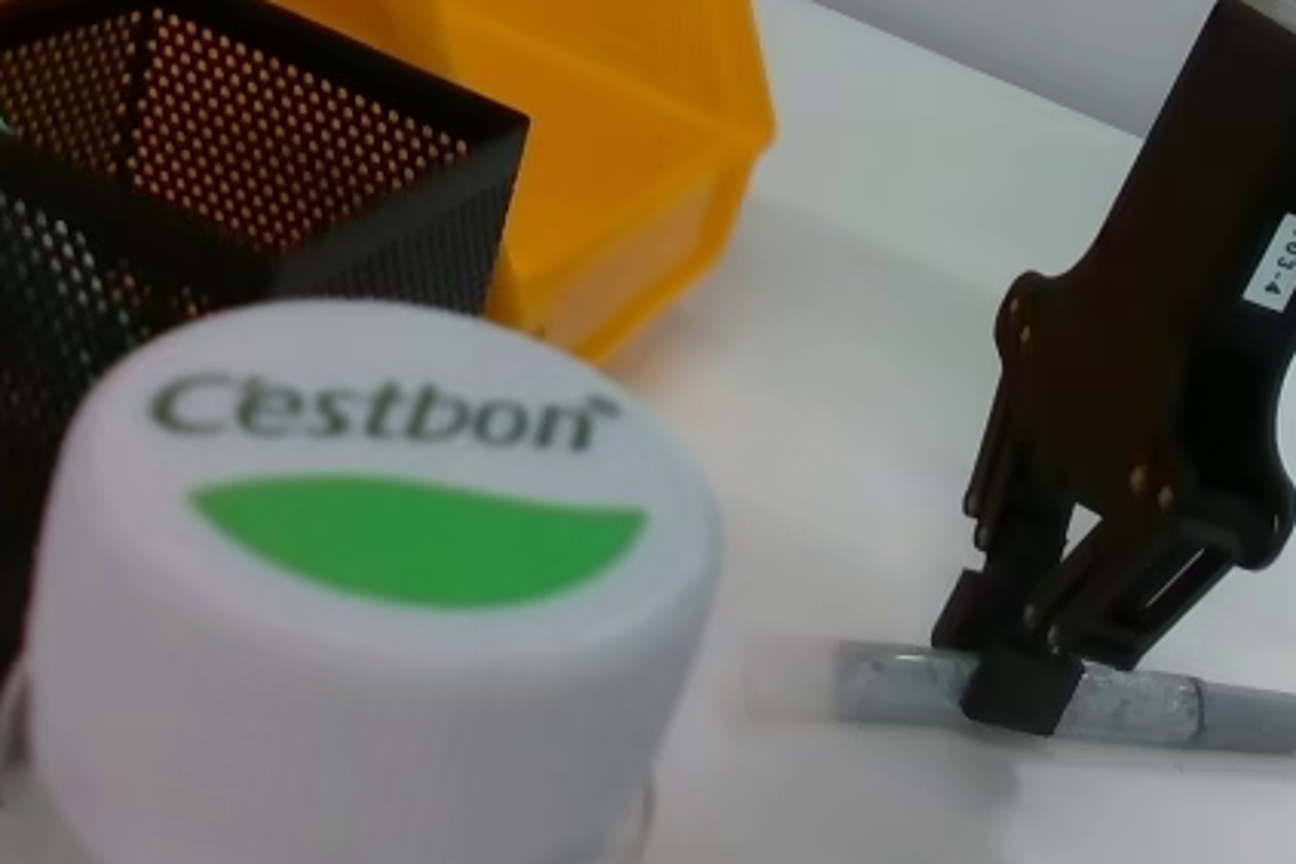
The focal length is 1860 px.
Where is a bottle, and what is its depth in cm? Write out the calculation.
Pixel: (381, 565)
Edge pixels: (35, 594), (659, 740)
Size in the image = √((659 - 35)² + (740 - 594)²) = 641 px
Real size ≈ 3.0 cm
Distance from the camera = focal length × real size / size in the image = 1860 × 3.0 / 641 = 8.7 cm
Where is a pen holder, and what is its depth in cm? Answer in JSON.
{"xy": [206, 151], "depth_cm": 32.0}
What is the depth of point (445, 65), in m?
0.326
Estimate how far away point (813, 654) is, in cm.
38.5
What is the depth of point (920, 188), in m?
0.626
